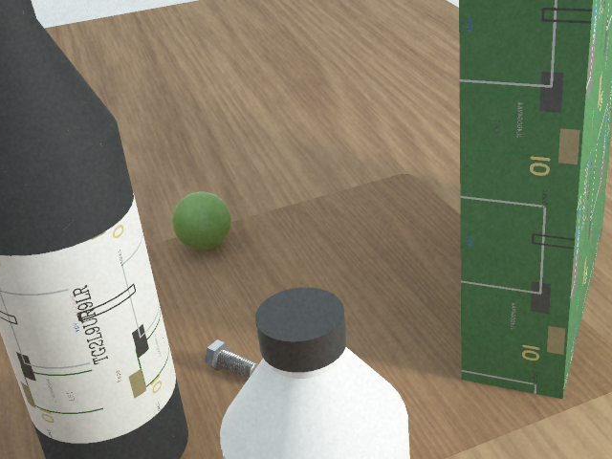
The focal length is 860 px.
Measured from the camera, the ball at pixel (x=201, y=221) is 24.2 inches away.
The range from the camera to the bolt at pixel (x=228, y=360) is 20.3 inches.
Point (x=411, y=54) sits 37.2 inches from the camera.
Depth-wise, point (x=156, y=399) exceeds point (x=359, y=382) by 5.4 inches.
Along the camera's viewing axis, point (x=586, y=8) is 14.2 inches out.
